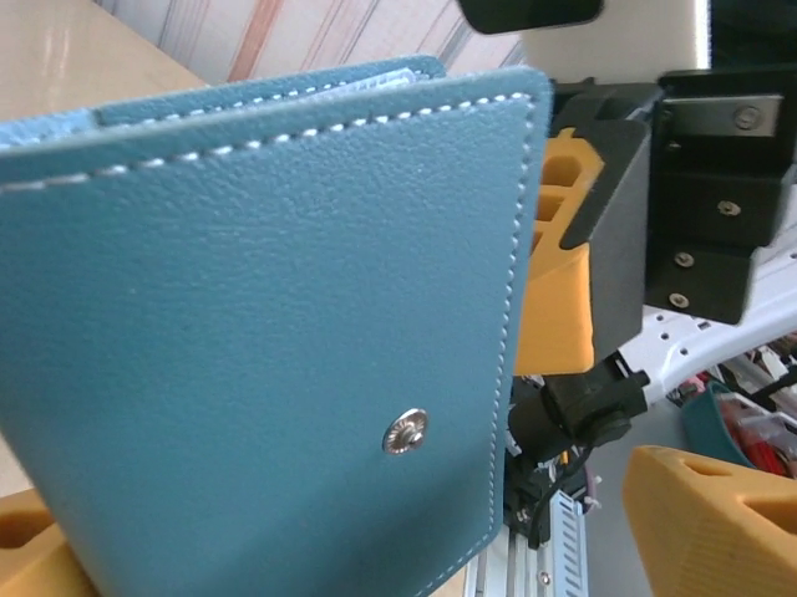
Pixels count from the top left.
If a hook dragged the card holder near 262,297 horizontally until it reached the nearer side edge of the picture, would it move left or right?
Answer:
left
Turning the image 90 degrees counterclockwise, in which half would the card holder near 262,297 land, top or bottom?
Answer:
bottom
